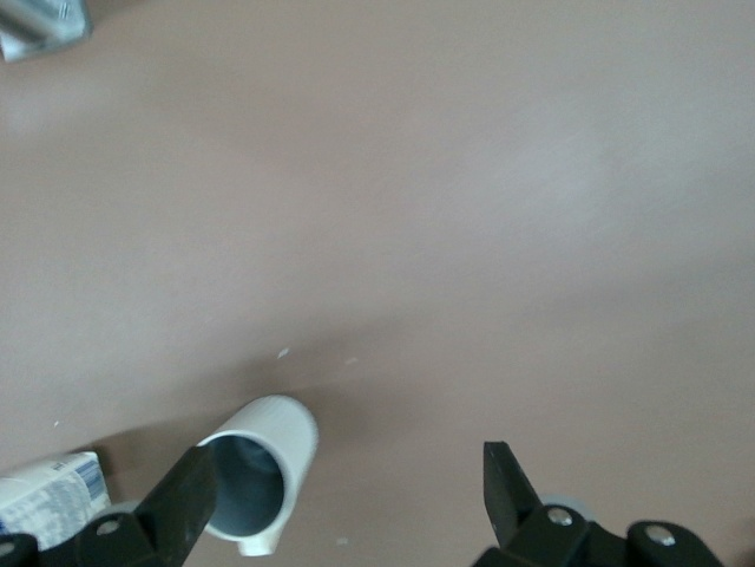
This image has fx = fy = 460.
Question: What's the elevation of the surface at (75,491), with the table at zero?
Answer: Its height is 2.5 inches.

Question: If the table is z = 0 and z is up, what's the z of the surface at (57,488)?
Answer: Its height is 3.0 inches.

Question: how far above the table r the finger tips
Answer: I'd estimate 9.7 inches.

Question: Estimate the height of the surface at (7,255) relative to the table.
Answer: It's 0.0 inches up.

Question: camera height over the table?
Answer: The camera is at 16.0 inches.

